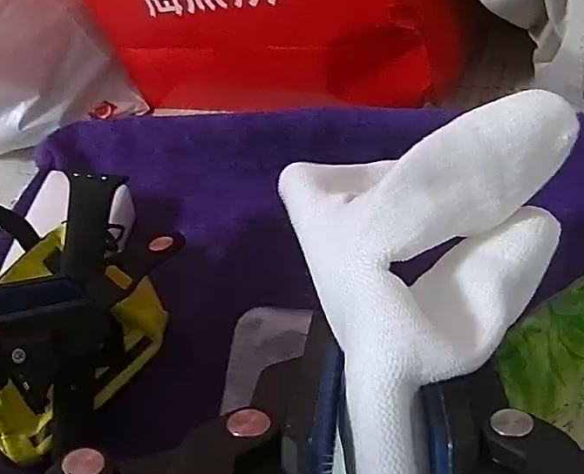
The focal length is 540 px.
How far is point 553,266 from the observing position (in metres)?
0.189

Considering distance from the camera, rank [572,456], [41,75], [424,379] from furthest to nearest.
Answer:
[41,75] → [424,379] → [572,456]

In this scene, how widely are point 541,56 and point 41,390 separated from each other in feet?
0.892

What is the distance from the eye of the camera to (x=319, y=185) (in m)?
0.132

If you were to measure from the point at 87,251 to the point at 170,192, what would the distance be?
0.085 meters

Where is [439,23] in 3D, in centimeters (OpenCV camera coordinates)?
(6.9, -10.3, 23.6)

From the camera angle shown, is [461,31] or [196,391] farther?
[461,31]

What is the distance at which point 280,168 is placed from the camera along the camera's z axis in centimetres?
26.3

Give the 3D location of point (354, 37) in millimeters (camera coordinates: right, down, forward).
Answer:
(28, -94, 239)

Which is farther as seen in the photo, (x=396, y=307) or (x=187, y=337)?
(x=187, y=337)

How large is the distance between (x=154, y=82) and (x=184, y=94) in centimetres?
2.8

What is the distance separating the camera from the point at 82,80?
36.1 centimetres

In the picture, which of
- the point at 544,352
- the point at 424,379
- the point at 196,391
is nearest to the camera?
the point at 424,379

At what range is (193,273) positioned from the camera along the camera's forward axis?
0.842 feet

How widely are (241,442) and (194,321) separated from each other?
163mm

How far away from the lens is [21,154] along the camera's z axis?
0.405 metres

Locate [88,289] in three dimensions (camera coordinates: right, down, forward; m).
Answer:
(-0.081, 0.022, 0.203)

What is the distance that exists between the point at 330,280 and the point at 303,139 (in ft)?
0.484

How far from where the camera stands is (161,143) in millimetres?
288

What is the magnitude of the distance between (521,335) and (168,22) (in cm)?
24.9

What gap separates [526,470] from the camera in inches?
2.65

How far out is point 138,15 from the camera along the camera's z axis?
29.5 centimetres

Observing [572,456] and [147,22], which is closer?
[572,456]
